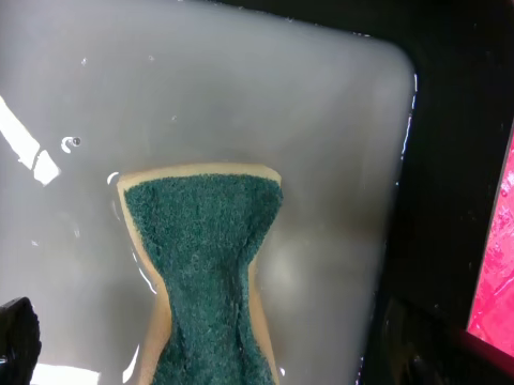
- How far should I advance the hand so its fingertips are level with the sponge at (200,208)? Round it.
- Approx. 2 centimeters
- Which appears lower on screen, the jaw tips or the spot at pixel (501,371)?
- The spot at pixel (501,371)
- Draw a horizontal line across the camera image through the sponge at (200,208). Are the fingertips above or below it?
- Below
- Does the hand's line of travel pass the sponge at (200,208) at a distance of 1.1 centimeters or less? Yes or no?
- No
